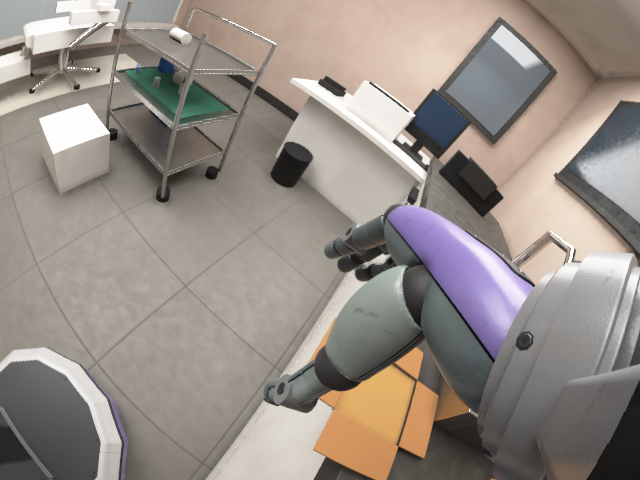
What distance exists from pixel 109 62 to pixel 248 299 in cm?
341.1

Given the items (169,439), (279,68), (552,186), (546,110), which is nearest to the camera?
(169,439)

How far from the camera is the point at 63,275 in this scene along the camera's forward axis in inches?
32.06

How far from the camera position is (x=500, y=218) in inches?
81.38

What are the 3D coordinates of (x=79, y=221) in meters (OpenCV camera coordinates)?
(-1.312, -0.101, 1.002)

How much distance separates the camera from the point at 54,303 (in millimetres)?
721

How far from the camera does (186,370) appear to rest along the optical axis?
94.4 cm

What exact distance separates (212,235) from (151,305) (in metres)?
0.573

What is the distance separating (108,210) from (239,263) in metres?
0.860

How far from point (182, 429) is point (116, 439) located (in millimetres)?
324

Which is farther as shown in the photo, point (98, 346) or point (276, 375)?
point (276, 375)

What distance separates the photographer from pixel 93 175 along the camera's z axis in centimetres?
116.9

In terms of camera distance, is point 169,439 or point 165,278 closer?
point 169,439

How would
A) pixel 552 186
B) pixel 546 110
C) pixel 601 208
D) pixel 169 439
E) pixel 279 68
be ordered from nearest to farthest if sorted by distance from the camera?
pixel 169 439 < pixel 601 208 < pixel 552 186 < pixel 546 110 < pixel 279 68

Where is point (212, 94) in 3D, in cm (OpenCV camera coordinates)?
(-71.1, -96.2, 144.9)

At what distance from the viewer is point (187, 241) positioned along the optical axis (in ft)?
4.426

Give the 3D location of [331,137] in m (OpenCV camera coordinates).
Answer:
(0.095, -0.848, 2.056)

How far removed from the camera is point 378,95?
173.9 centimetres

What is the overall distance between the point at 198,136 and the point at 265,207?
721 millimetres

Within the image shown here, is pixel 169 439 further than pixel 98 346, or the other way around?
pixel 98 346

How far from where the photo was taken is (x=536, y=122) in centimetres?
191.2

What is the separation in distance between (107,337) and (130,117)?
4.763ft

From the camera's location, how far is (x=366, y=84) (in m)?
1.731
